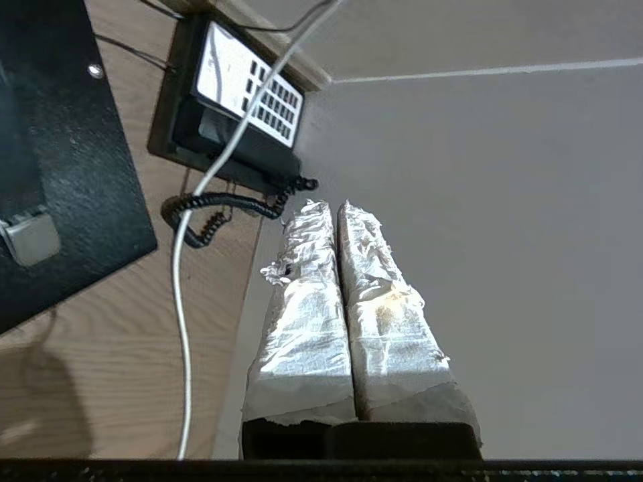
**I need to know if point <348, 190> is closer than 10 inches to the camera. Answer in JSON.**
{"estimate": false}

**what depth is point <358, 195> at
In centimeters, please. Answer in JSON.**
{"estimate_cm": 51.2}

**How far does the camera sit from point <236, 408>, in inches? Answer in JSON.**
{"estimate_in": 22.4}

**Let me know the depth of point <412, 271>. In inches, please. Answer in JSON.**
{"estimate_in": 18.6}

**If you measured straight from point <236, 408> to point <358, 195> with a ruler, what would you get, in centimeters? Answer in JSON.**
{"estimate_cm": 32.5}

